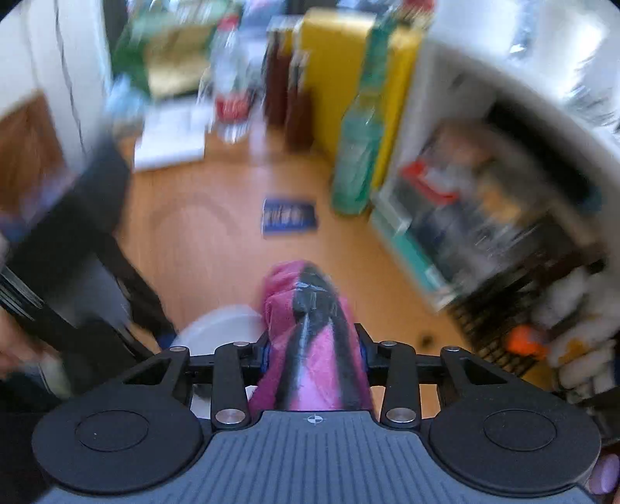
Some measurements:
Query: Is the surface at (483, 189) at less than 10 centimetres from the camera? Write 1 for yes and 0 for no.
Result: 0
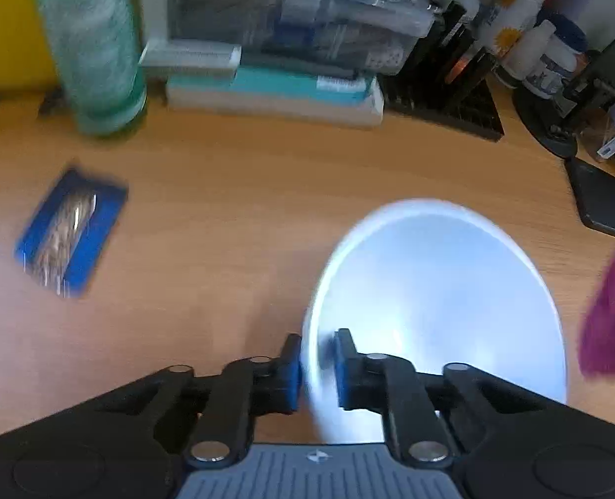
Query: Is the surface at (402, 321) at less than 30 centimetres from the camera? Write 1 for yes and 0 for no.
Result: 1
